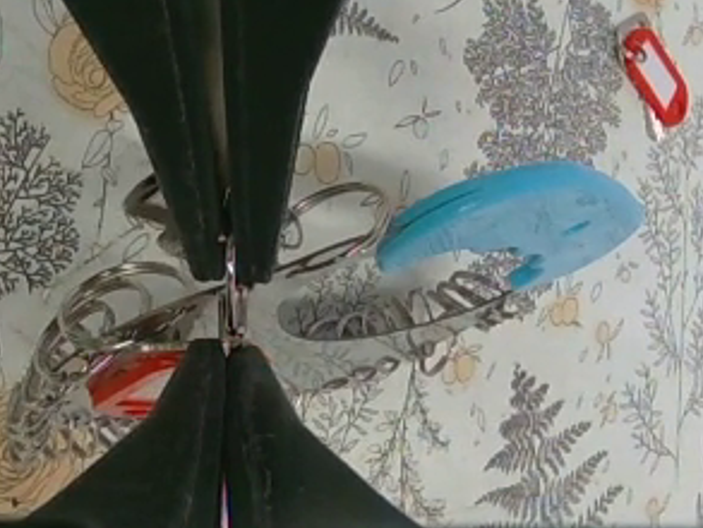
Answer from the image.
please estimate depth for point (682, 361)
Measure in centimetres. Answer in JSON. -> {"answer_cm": 42.9}
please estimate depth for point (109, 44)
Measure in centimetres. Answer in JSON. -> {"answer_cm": 10.2}
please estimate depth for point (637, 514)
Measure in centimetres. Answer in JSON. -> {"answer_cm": 41.5}
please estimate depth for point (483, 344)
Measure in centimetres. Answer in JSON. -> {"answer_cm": 34.5}
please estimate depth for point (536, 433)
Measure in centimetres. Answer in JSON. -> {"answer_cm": 36.8}
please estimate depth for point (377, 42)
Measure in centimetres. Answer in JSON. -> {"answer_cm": 30.4}
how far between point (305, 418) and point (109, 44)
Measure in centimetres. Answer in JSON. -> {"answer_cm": 20.7}
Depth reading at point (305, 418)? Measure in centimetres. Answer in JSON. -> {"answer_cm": 29.5}
